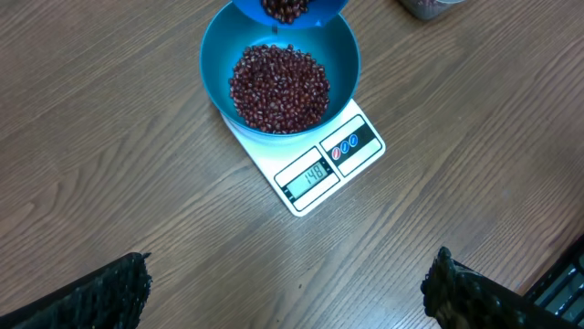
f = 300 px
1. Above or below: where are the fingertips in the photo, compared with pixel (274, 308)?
In the photo, the fingertips are above pixel (274, 308).
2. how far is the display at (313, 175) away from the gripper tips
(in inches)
About 11in straight-line.
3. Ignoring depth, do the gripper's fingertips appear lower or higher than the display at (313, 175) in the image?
The gripper's fingertips are lower in the image.
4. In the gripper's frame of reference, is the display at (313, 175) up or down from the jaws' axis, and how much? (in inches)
Move 4in down.
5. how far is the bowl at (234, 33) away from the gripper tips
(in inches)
About 12in straight-line.
